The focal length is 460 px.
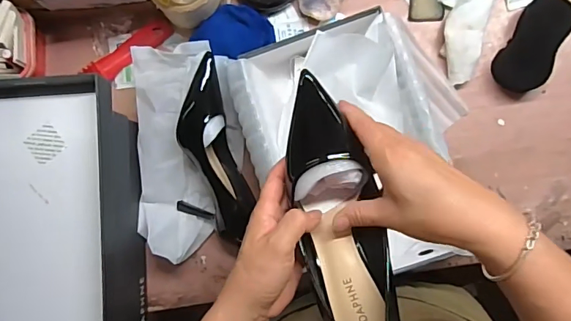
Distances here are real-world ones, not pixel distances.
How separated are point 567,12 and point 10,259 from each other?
0.74 m

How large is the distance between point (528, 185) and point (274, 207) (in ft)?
1.25

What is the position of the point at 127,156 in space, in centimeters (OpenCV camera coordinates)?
(-19.9, -0.5, 57.6)

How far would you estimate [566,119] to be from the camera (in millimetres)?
591

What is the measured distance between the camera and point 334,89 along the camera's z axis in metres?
0.52

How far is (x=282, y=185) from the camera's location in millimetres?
409

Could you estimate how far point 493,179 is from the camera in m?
0.60

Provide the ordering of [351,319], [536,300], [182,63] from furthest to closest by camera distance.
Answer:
[182,63]
[351,319]
[536,300]

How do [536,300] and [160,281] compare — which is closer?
[536,300]

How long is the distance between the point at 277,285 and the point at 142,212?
304 mm

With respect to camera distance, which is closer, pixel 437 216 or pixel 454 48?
pixel 437 216

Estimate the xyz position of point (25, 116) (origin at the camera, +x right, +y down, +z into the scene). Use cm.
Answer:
(-31.3, -5.3, 54.9)

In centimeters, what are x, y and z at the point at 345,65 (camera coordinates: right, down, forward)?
(6.8, -10.7, 51.3)

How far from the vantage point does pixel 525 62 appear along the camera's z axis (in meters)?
0.58

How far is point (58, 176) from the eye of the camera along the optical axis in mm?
542

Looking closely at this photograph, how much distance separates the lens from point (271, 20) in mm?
624

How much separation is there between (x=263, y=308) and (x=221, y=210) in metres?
0.21

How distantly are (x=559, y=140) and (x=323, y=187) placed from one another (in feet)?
1.23

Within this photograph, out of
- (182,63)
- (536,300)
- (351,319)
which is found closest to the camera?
(536,300)

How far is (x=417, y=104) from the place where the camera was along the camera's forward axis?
0.51m

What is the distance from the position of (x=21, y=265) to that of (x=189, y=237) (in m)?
0.20

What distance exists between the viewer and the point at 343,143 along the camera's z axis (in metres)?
0.39
